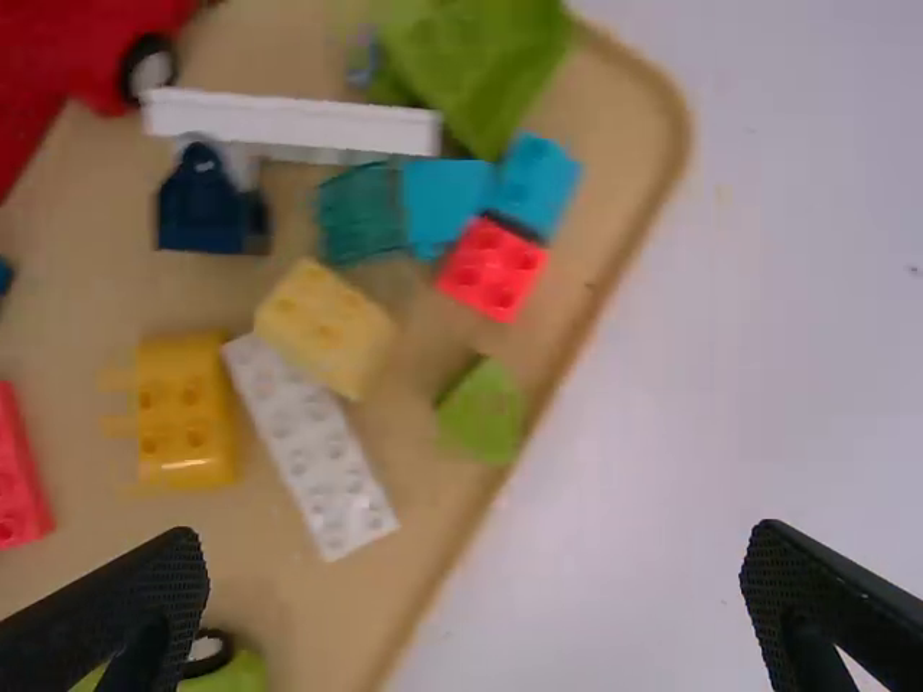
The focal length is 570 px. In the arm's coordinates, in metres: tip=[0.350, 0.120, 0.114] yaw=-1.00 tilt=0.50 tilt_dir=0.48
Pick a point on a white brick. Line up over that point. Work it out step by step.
White brick: pixel (313, 449)
Where the gripper would land: (461, 456)
Offset right in the image ≈ -0.060 m
Offset up in the image ≈ 0.001 m
Image right, in the arm's axes = (cos(yaw), sin(yaw)) = (cos(-1.00), sin(-1.00)) = (0.540, -0.841)
Image up, in the arm's axes = (-sin(yaw), cos(yaw)) = (0.841, 0.540)
Move = offset right · image right + offset up · image up = -0.060 · (0.540, -0.841) + 0.001 · (0.841, 0.540) = (-0.032, 0.051) m
Goal = tip + move = (0.350, 0.120) + (-0.032, 0.051) = (0.318, 0.171) m
Distance to move = √((-0.032)² + 0.051²) = 0.060 m
Already lined up (within 0.02 m)? 0.060 ≥ 0.02, so no
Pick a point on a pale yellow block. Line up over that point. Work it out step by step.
Pale yellow block: pixel (325, 327)
Where the gripper would land: (461, 456)
Offset right in the image ≈ -0.052 m
Offset up in the image ≈ 0.049 m
Image right, in the arm's axes = (cos(yaw), sin(yaw)) = (cos(-1.00), sin(-1.00)) = (0.540, -0.841)
Image up, in the arm's axes = (-sin(yaw), cos(yaw)) = (0.841, 0.540)
Move = offset right · image right + offset up · image up = -0.052 · (0.540, -0.841) + 0.049 · (0.841, 0.540) = (0.013, 0.070) m
Goal = tip + move = (0.350, 0.120) + (0.013, 0.070) = (0.363, 0.190) m
Distance to move = √(0.013² + 0.070²) = 0.071 m
Already lined up (within 0.02 m)? 0.071 ≥ 0.02, so no
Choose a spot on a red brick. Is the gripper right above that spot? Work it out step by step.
Red brick: pixel (491, 267)
Where the gripper would land: (461, 456)
Offset right in the image ≈ 0.011 m
Offset up in the image ≈ 0.071 m
Image right, in the arm's axes = (cos(yaw), sin(yaw)) = (cos(-1.00), sin(-1.00)) = (0.540, -0.841)
Image up, in the arm's axes = (-sin(yaw), cos(yaw)) = (0.841, 0.540)
Move = offset right · image right + offset up · image up = 0.011 · (0.540, -0.841) + 0.071 · (0.841, 0.540) = (0.066, 0.029) m
Goal = tip + move = (0.350, 0.120) + (0.066, 0.029) = (0.416, 0.149) m
Distance to move = √(0.066² + 0.029²) = 0.072 m
Lined up (within 0.02 m)? 0.072 ≥ 0.02, so no
